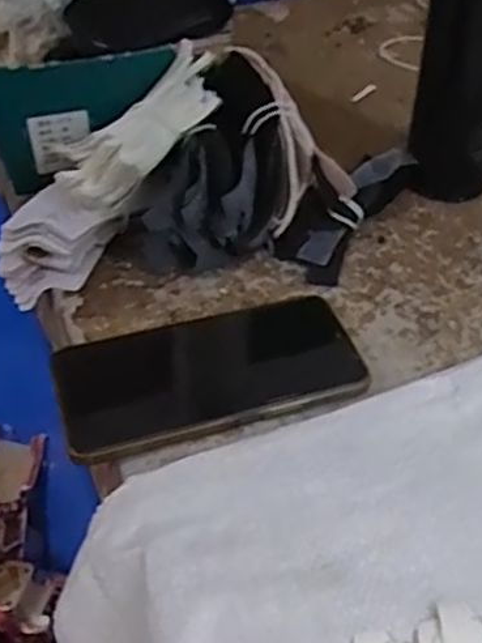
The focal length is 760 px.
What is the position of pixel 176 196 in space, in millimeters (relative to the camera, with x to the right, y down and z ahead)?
(-38, -75, 458)

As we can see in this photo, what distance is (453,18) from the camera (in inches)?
19.04

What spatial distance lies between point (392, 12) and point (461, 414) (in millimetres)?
584

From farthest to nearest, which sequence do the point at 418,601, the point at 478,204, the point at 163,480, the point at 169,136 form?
the point at 478,204, the point at 169,136, the point at 163,480, the point at 418,601

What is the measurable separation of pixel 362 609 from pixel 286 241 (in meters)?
0.247

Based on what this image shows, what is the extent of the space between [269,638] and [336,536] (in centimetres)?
5.7

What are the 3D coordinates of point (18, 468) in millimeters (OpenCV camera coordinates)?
(-150, 99, 535)

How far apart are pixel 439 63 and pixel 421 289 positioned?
0.521 feet

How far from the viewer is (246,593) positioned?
13.17 inches

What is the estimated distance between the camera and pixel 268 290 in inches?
19.15

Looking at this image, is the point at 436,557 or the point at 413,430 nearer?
the point at 436,557

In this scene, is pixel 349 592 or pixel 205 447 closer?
pixel 349 592

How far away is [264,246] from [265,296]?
0.127ft

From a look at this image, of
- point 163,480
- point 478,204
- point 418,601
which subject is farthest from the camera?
point 478,204

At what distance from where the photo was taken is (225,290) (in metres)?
0.485

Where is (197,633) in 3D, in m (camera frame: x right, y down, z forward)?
(-0.017, 0.128, 0.324)

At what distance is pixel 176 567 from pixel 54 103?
32.3 cm

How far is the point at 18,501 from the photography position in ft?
1.764

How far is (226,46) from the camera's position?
54.2 cm

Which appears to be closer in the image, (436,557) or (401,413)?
(436,557)

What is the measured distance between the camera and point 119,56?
0.526 meters

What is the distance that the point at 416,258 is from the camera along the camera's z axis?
1.673 feet

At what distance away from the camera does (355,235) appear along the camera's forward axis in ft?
1.713
